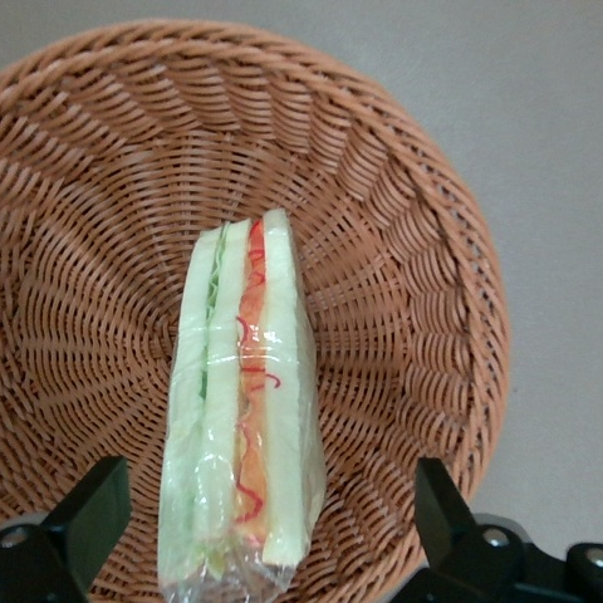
**Question:** For alignment with the sandwich @ (x=240, y=407), is a left correction of the hand required? (Y/N)
**Answer:** Y

**Question:** Sideways, where's the basket @ (x=59, y=251) compared to the fingertips in centimetres? Use a full sentence.
**Answer:** Taken left-right from the claw, the basket @ (x=59, y=251) is located 12.3 cm to the left.

**Question:** Is it an upward or downward move in the gripper's image to point at the basket @ (x=59, y=251)? Use a full sentence.
**Answer:** In this camera frame, the fingers aim at the basket @ (x=59, y=251) once they move up.

